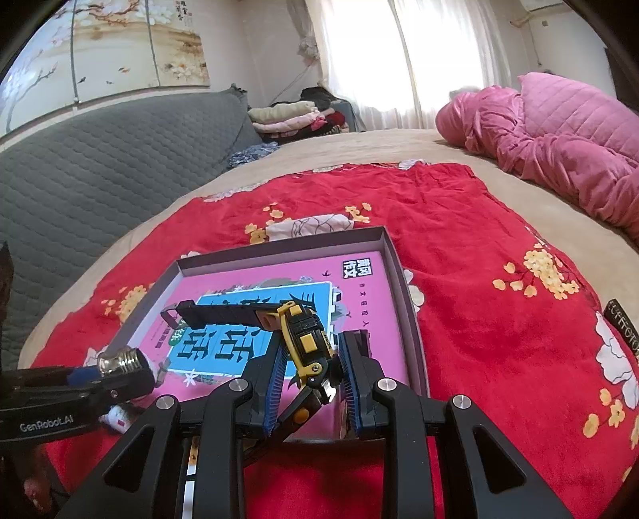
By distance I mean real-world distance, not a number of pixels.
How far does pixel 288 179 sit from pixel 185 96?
3.549ft

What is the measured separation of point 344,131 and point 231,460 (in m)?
2.488

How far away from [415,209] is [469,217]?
0.299ft

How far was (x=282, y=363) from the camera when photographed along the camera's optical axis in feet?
0.330

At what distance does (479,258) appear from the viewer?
24.2 cm

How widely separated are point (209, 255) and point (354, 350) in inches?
11.21

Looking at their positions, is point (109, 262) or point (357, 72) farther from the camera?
point (357, 72)

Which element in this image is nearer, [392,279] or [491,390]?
[491,390]

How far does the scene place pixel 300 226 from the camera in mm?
367

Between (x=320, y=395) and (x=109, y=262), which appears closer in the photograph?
(x=320, y=395)

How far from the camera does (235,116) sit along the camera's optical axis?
4.620ft

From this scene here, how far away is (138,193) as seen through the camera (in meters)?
0.747

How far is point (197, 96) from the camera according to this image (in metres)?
1.077

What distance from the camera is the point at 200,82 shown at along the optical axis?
1283 millimetres

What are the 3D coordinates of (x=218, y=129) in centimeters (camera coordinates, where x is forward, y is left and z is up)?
(123.1, 58.9, 87.8)

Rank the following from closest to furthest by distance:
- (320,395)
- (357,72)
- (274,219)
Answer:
(320,395), (274,219), (357,72)

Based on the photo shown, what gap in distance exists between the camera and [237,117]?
1419 mm

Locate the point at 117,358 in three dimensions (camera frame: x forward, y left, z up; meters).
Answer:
(0.124, 0.139, -0.060)

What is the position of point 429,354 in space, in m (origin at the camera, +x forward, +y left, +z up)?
(0.166, -0.086, -0.061)

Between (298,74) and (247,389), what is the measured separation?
300.9 cm

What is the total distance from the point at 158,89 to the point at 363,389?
5.775ft

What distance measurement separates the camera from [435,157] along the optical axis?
2.184 feet

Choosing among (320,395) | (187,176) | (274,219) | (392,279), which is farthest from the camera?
(187,176)
